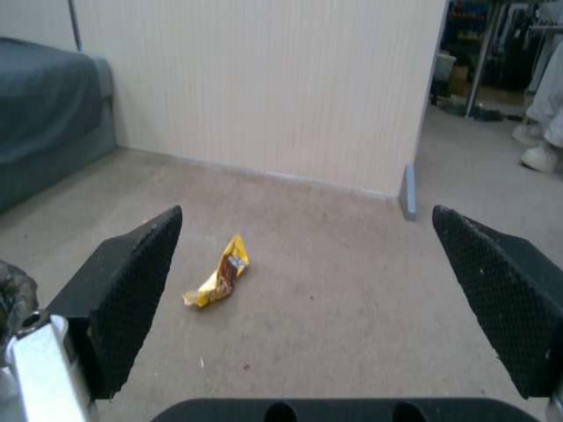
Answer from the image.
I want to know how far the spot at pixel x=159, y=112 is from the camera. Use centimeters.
Roughly 118.2 centimeters
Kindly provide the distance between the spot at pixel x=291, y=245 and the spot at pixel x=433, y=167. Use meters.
Roughly 0.975 meters
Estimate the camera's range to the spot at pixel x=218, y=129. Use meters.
Roughly 1.162 meters
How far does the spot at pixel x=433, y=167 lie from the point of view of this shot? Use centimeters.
Roughly 142.2 centimeters
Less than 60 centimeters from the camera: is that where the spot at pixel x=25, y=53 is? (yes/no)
No
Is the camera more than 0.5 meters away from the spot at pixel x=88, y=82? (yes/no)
Yes
